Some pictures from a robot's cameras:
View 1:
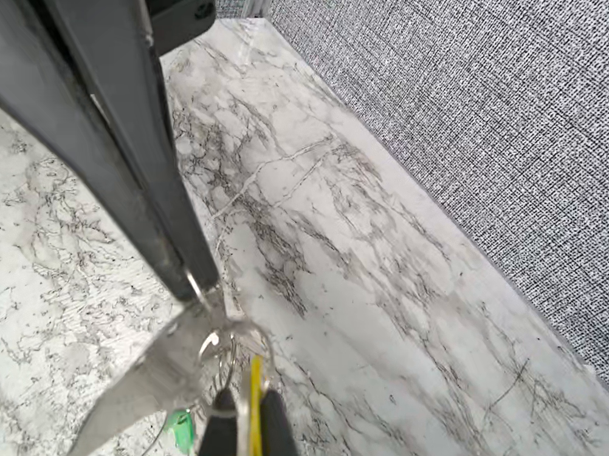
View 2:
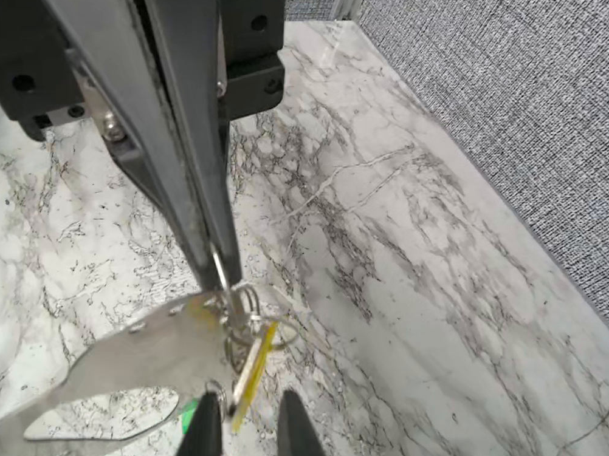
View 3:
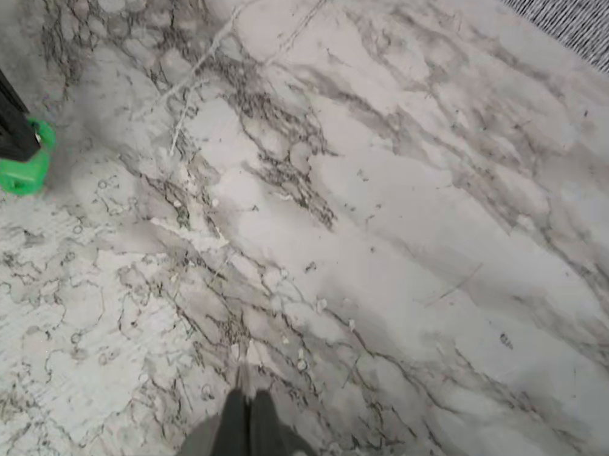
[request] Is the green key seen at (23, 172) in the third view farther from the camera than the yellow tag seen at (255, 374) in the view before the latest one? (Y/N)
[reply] Y.
